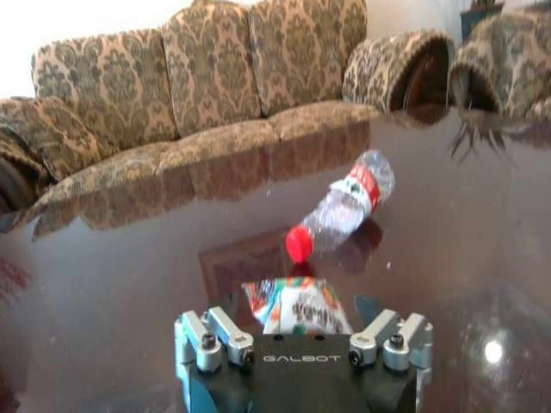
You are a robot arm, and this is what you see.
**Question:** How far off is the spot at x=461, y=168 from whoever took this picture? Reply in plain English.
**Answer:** The distance between the lens and the spot at x=461, y=168 is 478 millimetres.

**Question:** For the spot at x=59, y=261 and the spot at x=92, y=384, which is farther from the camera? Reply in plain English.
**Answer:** Between the spot at x=59, y=261 and the spot at x=92, y=384, the more distant from the lens is the spot at x=59, y=261.

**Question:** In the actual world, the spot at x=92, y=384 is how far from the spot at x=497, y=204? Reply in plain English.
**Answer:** The direct distance between the spot at x=92, y=384 and the spot at x=497, y=204 works out to 479 millimetres.

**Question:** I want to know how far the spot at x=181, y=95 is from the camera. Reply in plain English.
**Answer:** The spot at x=181, y=95 has a depth from the camera of 1657 millimetres.

